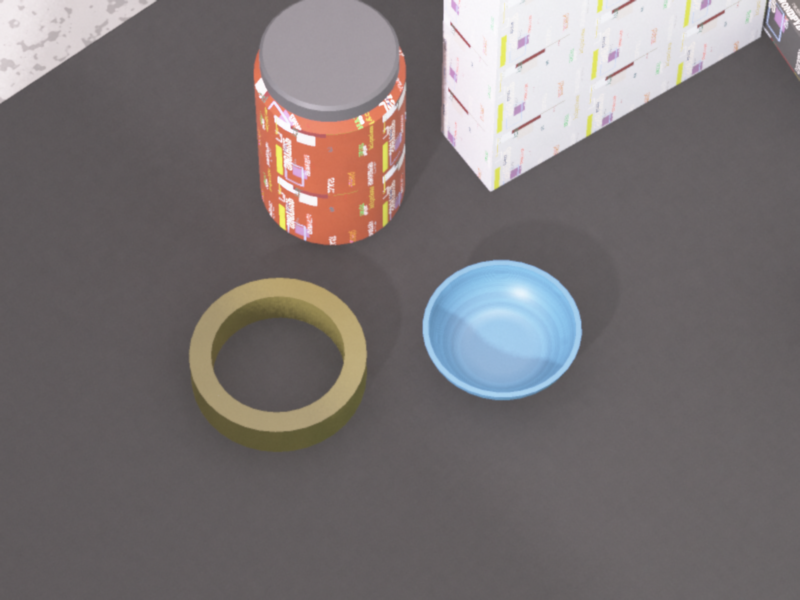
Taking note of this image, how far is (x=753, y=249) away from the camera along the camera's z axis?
2.022 m

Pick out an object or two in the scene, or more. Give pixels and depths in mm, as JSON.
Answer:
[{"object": "jar", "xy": [331, 120], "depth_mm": 1910}]

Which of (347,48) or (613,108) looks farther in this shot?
(613,108)

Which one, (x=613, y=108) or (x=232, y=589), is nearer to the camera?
(x=232, y=589)

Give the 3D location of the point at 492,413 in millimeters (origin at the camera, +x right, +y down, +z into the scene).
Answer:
(53, 65, 1965)

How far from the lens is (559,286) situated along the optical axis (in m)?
1.978

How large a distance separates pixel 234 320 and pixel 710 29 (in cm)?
33.6

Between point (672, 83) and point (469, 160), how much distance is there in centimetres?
13.5

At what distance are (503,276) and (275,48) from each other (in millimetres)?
194

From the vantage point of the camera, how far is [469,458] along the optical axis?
1.950 meters

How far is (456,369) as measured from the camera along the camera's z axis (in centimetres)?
197.1

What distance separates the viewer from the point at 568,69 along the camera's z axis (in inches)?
78.07

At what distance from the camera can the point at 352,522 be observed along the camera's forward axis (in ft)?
6.329

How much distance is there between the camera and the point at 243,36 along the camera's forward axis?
6.885ft

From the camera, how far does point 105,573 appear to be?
1.912 m

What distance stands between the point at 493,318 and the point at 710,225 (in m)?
0.145

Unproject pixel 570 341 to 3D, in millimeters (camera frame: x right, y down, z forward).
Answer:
(97, 24, 1968)
